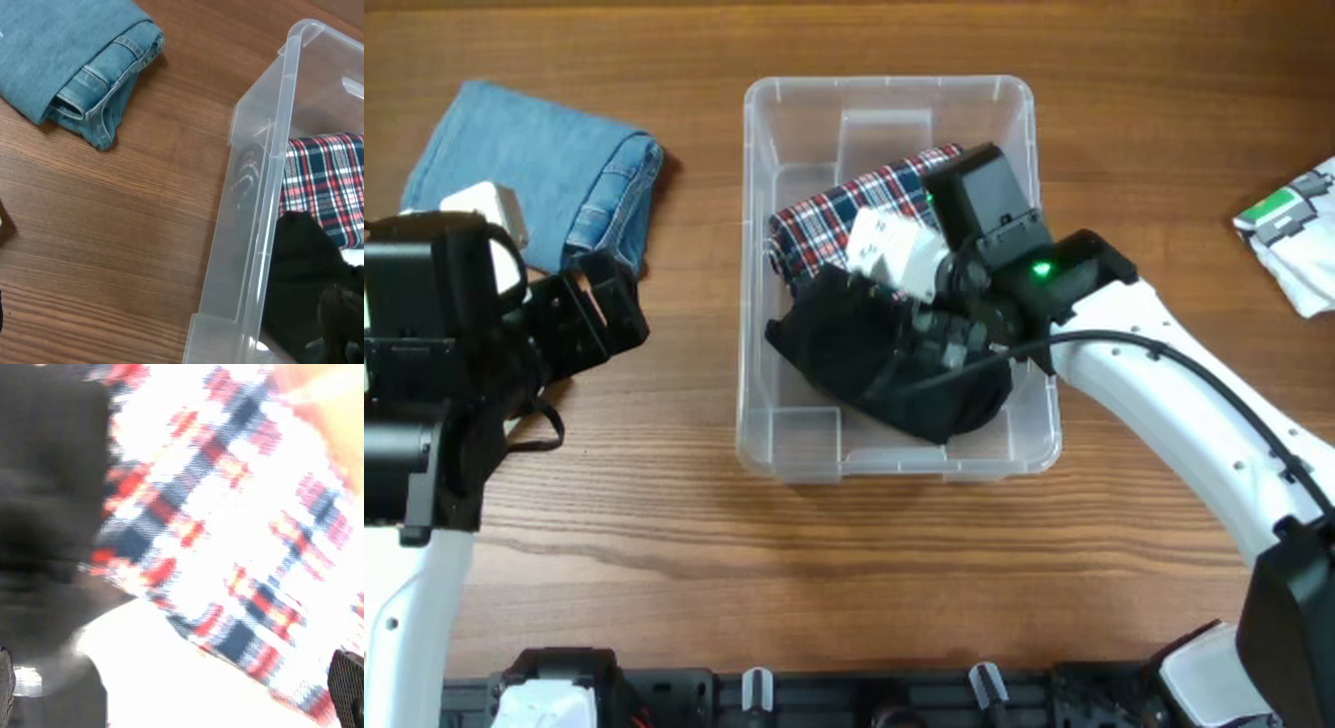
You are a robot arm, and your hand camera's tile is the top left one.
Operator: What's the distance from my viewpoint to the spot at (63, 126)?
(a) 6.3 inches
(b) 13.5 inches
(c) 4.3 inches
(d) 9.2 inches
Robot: (b) 13.5 inches
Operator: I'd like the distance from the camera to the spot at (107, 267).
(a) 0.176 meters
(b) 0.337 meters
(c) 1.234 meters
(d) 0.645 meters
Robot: (b) 0.337 meters
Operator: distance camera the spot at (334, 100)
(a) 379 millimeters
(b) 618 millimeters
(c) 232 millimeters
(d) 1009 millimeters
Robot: (a) 379 millimeters
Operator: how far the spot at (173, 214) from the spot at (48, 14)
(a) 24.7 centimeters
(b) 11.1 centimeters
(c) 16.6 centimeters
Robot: (a) 24.7 centimeters
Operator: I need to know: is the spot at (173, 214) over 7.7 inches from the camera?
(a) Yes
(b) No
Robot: (a) Yes
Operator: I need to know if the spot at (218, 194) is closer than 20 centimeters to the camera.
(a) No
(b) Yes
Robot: (a) No
